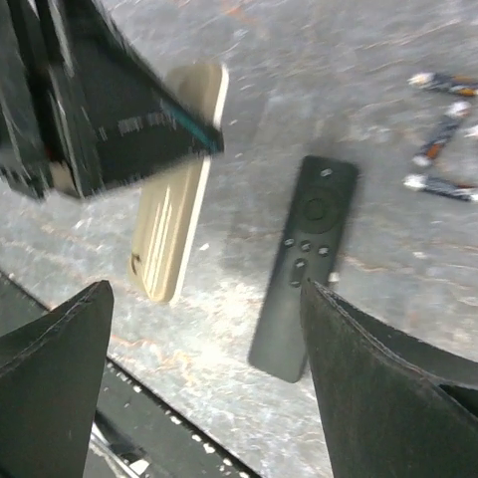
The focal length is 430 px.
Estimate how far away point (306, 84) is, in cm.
30.4
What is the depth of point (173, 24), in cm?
35.4
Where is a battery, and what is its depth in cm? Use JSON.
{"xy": [444, 131], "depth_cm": 26.1}
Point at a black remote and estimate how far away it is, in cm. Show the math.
Position in the image: (327, 181)
Edge pixels: (273, 374), (333, 159)
Size in the image = √((333 − 273)² + (374 − 159)²) = 223 px
True size ≈ 15.0 cm
Distance = focal length × true size / size in the image = 430 × 15.0 / 223 = 28.9 cm
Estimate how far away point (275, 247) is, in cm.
30.9
